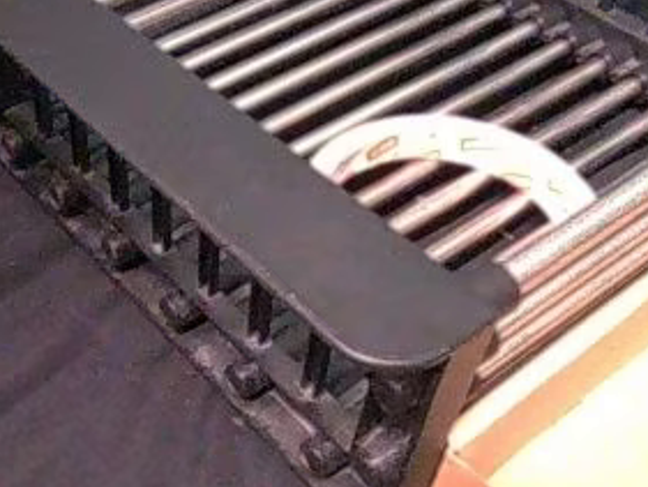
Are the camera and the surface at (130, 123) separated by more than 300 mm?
no

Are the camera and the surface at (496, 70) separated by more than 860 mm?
no

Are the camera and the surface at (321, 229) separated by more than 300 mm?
no

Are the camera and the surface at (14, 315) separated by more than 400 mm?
no

